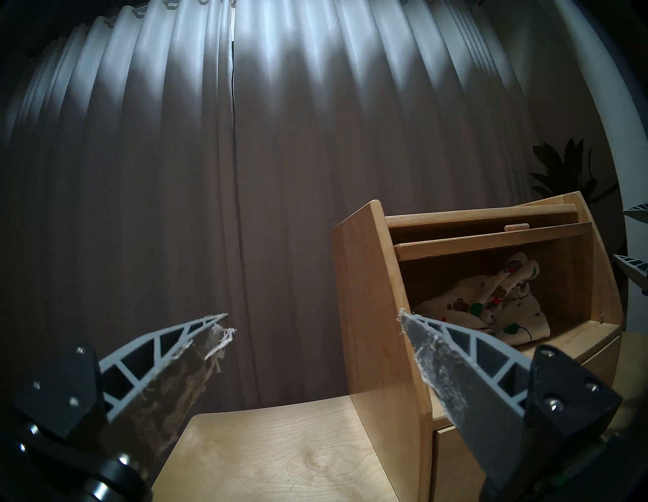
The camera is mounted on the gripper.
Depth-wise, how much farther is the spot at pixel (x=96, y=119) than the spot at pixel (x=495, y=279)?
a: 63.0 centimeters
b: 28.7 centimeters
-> a
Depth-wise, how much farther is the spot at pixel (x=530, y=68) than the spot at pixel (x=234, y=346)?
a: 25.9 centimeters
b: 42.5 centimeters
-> a
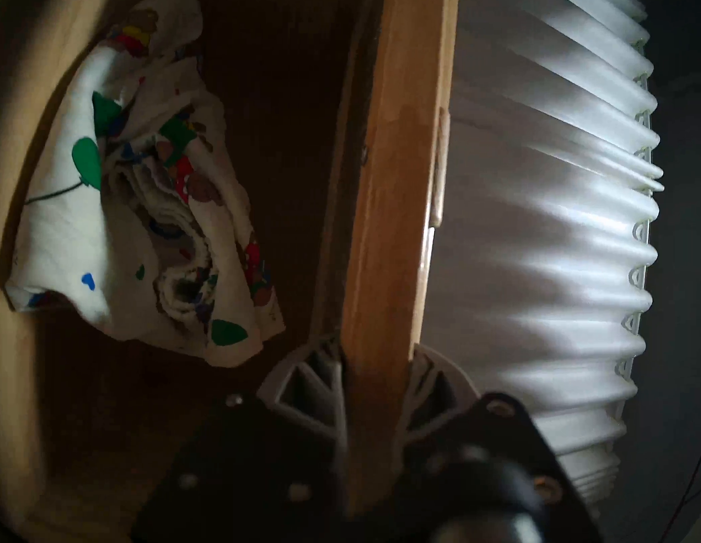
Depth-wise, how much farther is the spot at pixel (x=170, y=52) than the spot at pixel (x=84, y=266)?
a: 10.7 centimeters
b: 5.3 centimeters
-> b
